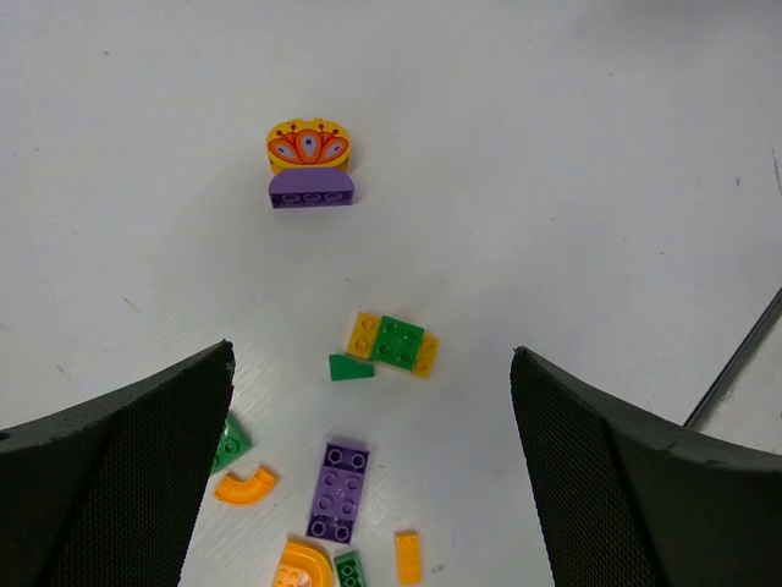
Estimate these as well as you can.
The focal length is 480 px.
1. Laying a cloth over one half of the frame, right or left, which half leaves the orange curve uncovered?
right
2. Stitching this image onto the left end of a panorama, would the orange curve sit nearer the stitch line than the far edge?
no
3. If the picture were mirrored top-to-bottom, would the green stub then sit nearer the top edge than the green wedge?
yes
